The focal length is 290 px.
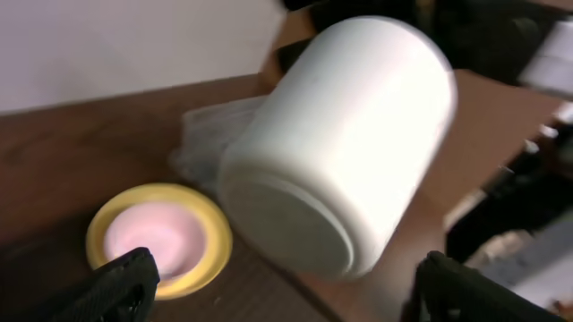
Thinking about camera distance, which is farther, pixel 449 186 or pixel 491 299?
pixel 449 186

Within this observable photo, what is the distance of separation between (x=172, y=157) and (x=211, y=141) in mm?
85

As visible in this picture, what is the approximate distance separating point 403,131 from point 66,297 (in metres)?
0.099

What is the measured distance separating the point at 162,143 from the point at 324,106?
0.556 meters

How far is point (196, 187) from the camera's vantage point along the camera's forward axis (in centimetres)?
52.1

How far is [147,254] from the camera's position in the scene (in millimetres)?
94

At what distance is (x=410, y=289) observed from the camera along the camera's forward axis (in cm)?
58.1

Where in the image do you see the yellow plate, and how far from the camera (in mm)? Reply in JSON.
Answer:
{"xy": [203, 267], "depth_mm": 414}

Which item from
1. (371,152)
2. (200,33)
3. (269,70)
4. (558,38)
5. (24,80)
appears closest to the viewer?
(371,152)

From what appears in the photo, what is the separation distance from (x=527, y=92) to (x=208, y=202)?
0.825 m

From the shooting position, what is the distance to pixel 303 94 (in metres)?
0.093

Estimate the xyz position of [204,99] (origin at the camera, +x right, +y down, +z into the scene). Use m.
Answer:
(-0.225, -0.165, 0.775)

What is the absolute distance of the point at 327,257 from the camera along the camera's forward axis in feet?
0.306

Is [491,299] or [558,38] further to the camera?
[558,38]

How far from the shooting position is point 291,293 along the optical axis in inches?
17.66

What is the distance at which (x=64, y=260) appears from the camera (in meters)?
0.342

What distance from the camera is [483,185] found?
855mm

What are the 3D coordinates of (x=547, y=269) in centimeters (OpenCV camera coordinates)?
(29.9, 12.5, 33.4)
